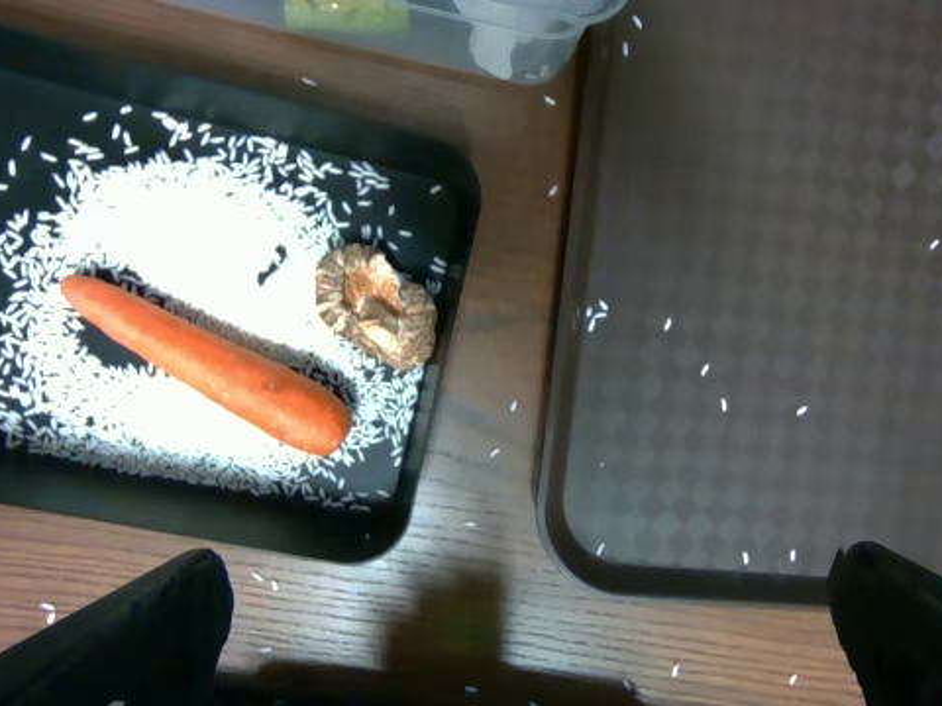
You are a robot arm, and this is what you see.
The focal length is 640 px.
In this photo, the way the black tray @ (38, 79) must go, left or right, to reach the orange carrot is right.
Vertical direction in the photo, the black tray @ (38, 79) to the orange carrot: down.
